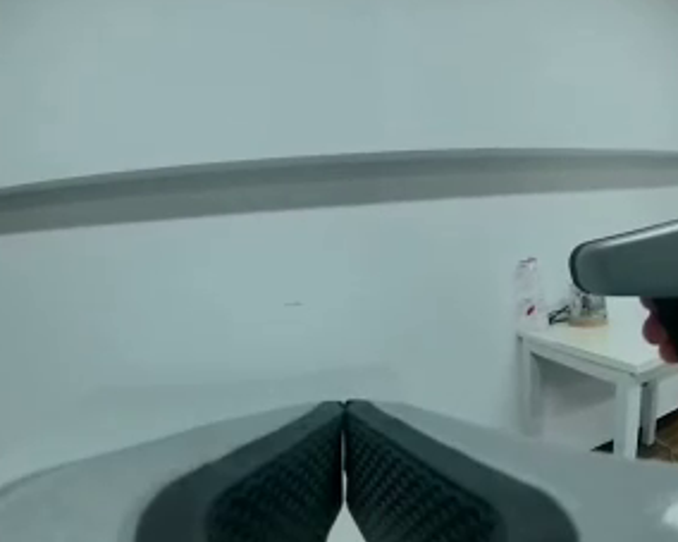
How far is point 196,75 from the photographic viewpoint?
3.625ft

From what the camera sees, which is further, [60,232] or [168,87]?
[60,232]

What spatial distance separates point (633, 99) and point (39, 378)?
2.878m

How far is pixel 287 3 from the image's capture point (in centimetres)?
113.0

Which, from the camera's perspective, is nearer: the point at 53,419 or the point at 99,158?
the point at 99,158

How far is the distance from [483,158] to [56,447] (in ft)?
6.922

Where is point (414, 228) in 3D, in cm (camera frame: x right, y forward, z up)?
(28.4, 133.2, 16.1)

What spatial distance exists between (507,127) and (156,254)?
4.586 feet

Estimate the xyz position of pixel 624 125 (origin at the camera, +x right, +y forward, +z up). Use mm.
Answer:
(1291, 1280, 627)

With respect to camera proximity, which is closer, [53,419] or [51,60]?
[51,60]

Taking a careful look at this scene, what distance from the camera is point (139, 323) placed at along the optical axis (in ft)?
4.057

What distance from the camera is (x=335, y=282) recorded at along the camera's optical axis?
1.306 metres

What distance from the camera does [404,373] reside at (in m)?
1.331

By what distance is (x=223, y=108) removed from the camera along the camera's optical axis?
1116mm

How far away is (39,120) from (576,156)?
220.3cm

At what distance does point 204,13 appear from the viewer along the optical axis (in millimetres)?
1100

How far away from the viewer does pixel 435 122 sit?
3.899 ft

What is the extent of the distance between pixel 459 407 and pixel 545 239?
0.774m

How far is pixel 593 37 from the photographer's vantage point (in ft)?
4.157

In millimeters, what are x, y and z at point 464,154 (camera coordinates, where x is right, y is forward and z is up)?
(472, 1259, 435)

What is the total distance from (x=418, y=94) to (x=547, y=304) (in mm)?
996
